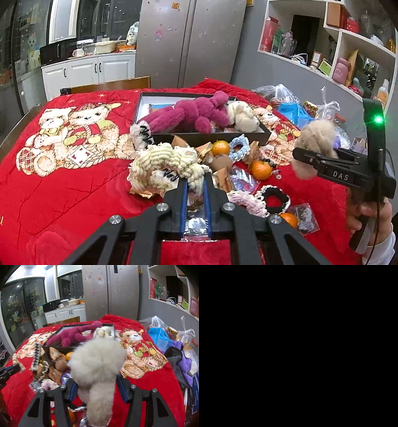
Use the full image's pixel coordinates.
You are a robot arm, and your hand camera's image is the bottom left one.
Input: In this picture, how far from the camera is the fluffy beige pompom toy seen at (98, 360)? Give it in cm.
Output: About 6.9 cm
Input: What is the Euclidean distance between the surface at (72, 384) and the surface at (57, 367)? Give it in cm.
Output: About 15.0 cm
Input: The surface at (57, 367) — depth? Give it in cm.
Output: About 19.8 cm
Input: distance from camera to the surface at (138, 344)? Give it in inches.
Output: About 11.1 in
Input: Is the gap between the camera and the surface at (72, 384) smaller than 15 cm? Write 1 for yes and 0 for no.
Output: 1
